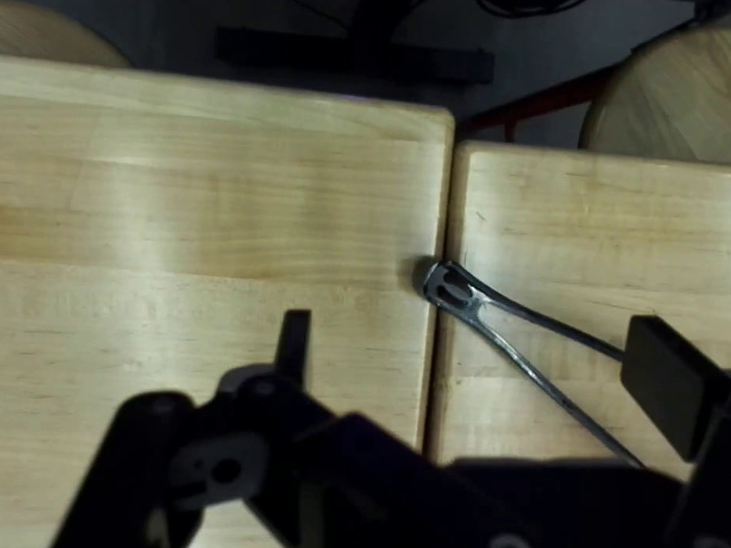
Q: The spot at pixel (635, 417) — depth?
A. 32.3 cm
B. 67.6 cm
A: A. 32.3 cm
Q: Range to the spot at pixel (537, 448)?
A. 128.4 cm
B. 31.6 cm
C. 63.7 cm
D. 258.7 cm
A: B. 31.6 cm
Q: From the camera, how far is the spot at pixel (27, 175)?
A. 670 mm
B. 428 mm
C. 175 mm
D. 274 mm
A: D. 274 mm
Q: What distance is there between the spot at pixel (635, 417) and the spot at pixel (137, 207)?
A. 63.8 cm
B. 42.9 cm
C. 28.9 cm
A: C. 28.9 cm
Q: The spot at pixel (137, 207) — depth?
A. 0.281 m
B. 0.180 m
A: A. 0.281 m
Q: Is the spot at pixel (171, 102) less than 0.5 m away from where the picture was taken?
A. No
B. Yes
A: B. Yes
